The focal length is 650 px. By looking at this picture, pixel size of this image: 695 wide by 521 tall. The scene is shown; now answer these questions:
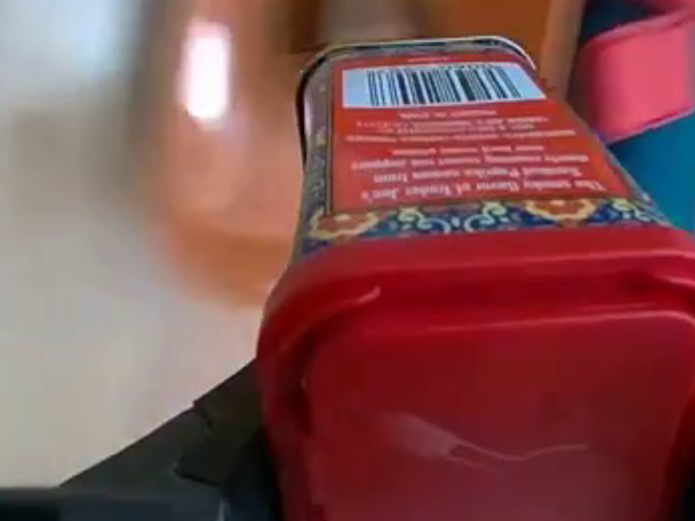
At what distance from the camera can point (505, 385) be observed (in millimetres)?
63

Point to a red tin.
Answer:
[487,279]

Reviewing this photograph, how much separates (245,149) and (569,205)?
227mm

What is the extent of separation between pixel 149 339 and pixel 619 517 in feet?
0.773

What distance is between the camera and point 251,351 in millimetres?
303

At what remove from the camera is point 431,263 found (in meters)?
0.060

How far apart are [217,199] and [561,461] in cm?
22.5

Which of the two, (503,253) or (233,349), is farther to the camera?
(233,349)

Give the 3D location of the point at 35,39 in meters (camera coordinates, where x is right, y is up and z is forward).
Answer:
(-0.111, 0.079, 0.240)

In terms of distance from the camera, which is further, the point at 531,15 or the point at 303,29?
the point at 303,29

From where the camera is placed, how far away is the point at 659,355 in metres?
0.062

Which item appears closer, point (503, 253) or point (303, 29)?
point (503, 253)

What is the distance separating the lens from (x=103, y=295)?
27.0 cm

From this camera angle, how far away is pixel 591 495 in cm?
7.3

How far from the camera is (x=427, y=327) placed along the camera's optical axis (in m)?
0.060

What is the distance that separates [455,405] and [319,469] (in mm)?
16

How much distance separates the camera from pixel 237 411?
0.075m

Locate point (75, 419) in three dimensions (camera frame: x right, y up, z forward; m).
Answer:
(-0.109, -0.064, 0.275)
